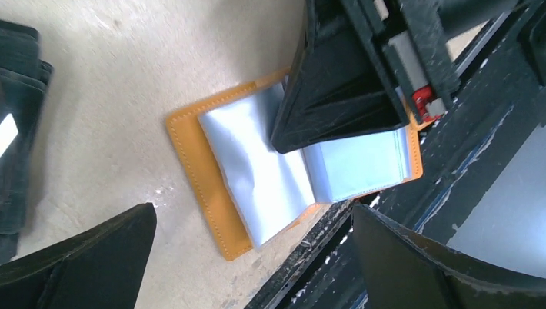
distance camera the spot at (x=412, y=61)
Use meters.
Around 0.136 meters.
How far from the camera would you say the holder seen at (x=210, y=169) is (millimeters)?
Around 200 millimeters.
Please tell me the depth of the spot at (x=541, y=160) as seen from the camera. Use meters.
Around 0.361 meters.
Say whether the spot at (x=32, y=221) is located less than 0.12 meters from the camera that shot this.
No.
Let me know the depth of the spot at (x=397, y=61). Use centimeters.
Around 13.6 centimeters.
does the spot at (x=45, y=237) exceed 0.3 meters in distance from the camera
No.
